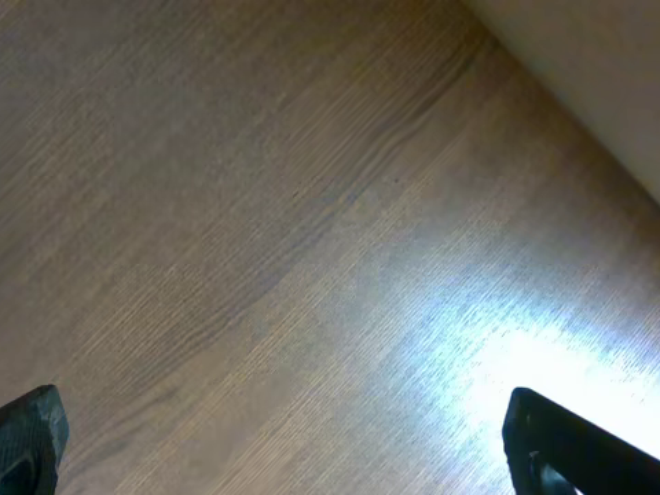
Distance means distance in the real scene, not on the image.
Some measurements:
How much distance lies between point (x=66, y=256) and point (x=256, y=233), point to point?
approximately 5.4 in

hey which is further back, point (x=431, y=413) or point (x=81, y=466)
point (x=431, y=413)

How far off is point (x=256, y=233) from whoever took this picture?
approximately 13.0 in

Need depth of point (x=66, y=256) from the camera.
approximately 11.8 in

